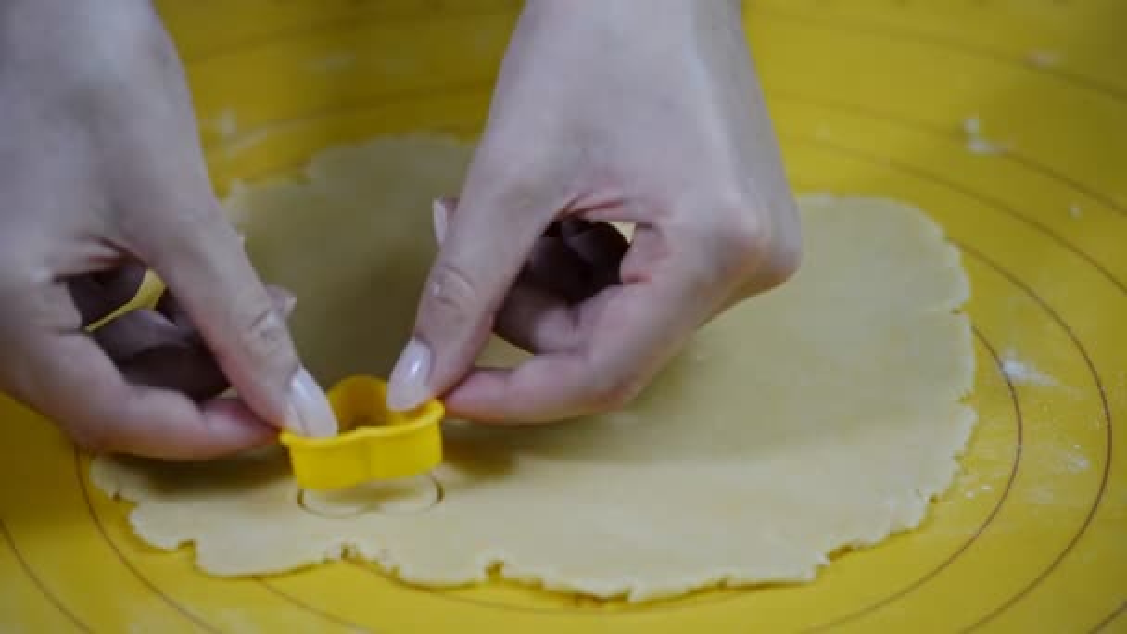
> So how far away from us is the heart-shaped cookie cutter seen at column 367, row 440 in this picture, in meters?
About 0.521 m
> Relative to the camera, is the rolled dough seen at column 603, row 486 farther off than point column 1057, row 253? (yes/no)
No
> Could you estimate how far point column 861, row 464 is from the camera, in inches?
About 22.0 in
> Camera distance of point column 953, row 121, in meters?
About 0.735 m
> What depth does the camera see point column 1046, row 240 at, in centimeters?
About 66.4 cm
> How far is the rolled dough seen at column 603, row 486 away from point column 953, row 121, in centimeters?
About 26.7 cm
